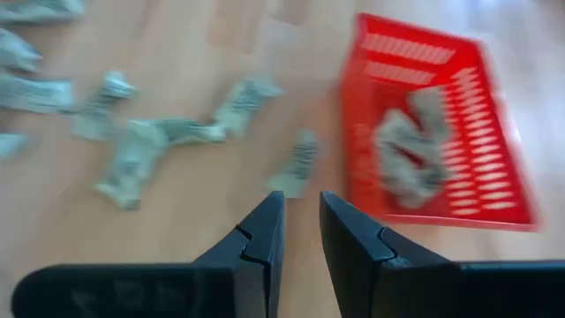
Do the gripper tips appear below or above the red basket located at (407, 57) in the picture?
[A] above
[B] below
[B]
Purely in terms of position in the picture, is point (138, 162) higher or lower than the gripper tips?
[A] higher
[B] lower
[A]
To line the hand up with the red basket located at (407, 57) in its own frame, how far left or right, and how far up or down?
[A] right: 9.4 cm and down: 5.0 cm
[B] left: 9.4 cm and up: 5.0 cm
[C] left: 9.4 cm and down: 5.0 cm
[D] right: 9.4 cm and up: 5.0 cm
[D]
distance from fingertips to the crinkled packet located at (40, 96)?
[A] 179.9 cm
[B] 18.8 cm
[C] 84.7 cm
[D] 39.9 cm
[B]
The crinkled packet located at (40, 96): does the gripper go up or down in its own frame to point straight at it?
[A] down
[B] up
[B]
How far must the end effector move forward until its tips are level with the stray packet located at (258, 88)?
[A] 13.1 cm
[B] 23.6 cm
[A]
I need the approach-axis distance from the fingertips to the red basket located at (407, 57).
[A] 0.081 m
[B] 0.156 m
[B]
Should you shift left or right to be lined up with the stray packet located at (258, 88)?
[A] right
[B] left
[B]
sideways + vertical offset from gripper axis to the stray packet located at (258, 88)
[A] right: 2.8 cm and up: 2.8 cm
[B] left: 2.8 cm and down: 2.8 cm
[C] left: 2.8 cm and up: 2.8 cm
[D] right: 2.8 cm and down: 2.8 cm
[C]
